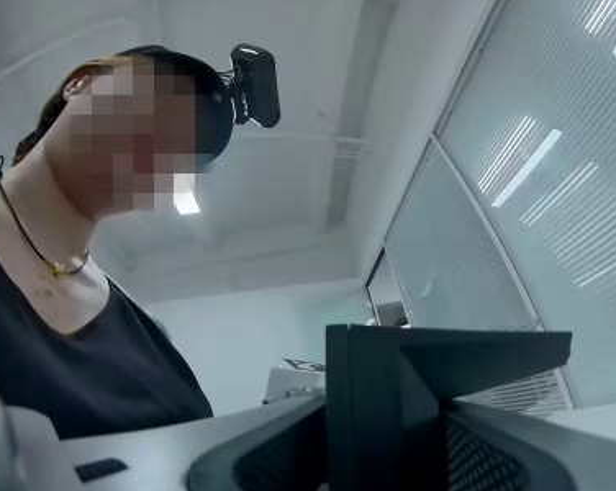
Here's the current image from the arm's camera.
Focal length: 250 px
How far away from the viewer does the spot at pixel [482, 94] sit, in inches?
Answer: 34.8 in.
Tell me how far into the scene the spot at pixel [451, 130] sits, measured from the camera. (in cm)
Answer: 113.7 cm.
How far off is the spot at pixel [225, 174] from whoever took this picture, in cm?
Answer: 262.5 cm.
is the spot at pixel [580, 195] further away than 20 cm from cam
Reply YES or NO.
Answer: YES.
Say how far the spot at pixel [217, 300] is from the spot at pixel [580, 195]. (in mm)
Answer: 3153 mm.
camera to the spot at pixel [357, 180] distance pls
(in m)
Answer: 2.682 m.
